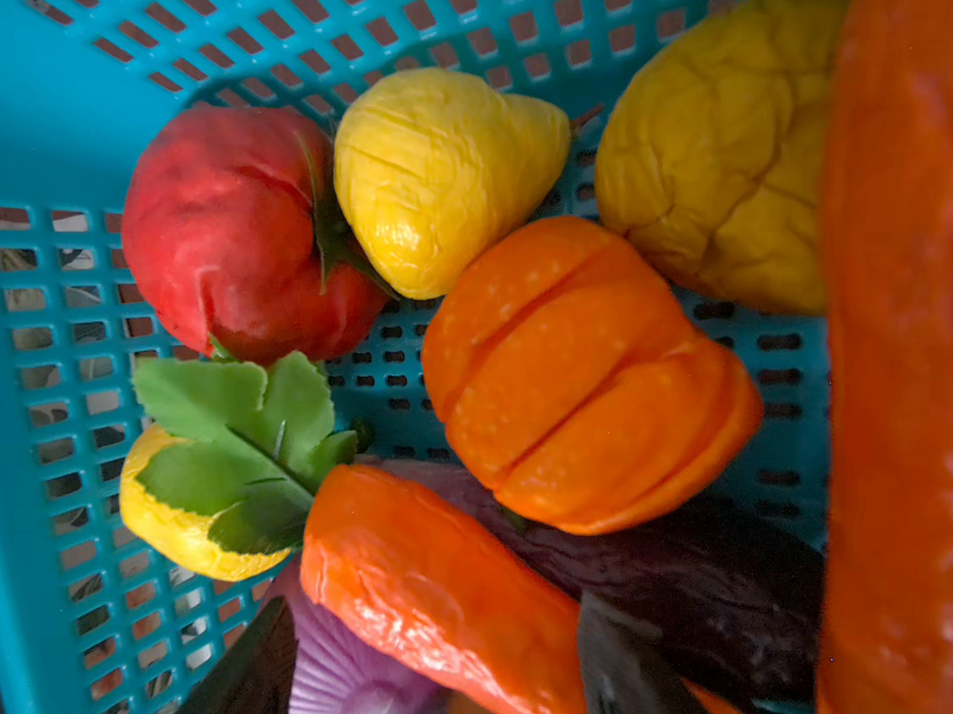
Assuming the turquoise basket near 24,77 stays put, should the orange pumpkin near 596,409 be carried down or up in the picture to reach it? Answer: up
In the photo, is the turquoise basket near 24,77 right or left of the eggplant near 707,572? Answer: left
Would moving the gripper left take it away from the orange pumpkin? (yes/no) Answer: yes
